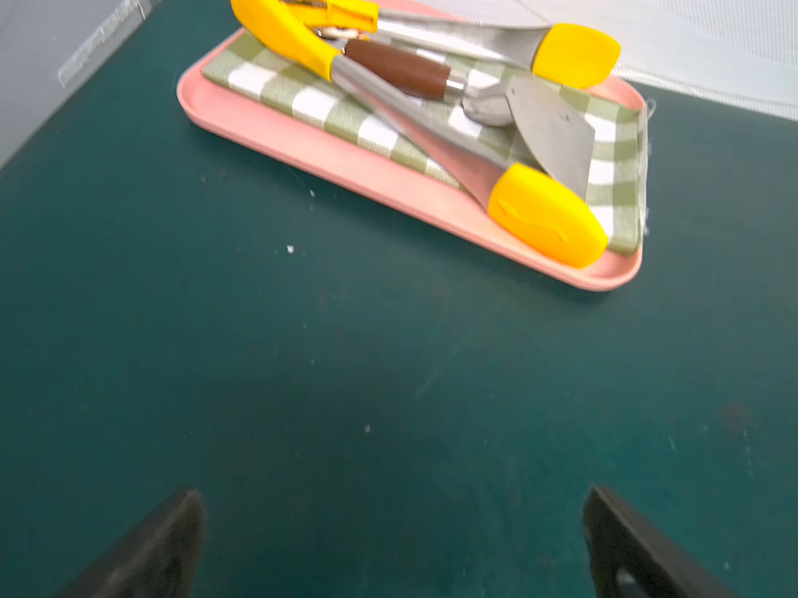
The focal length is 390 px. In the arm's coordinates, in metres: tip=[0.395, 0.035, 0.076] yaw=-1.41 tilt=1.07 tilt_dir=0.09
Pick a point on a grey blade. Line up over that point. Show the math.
Grey blade: pixel (558, 136)
Where the gripper would land: (372, 538)
Gap right in the picture ≈ 0.115 m
Gap up in the picture ≈ 0.214 m
Picture right, in the arm's axes = (cos(yaw), sin(yaw)) = (cos(-1.41), sin(-1.41)) = (0.160, -0.987)
Picture up, in the arm's axes = (-sin(yaw), cos(yaw)) = (0.987, 0.160)
Move = gap right × picture right + gap up × picture up = 0.115 × (0.160, -0.987) + 0.214 × (0.987, 0.160) = (0.230, -0.079) m
Target = tip + move = (0.395, 0.035) + (0.230, -0.079) = (0.625, -0.044) m
Length of the move = √(0.230² + (-0.079)²) = 0.243 m
Lined up before the move (within 0.02 m)? 0.243 ≥ 0.02, so no
